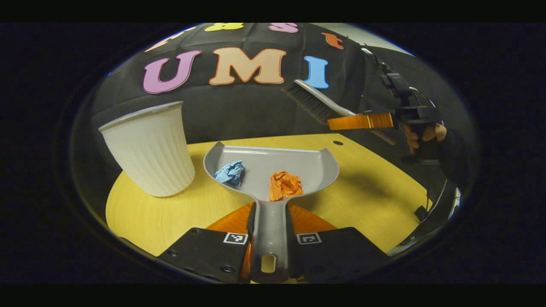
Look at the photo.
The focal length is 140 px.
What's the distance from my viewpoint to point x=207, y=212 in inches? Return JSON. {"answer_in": 8.8}
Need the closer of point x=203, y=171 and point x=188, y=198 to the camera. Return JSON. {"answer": "point x=188, y=198"}
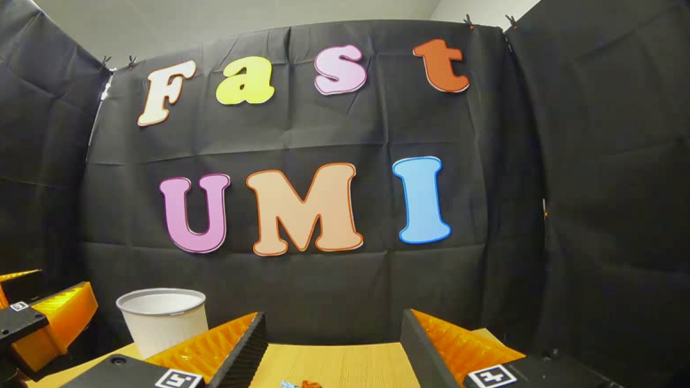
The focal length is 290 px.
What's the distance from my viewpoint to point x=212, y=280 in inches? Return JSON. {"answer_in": 35.0}
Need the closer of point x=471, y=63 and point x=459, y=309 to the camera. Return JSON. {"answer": "point x=459, y=309"}
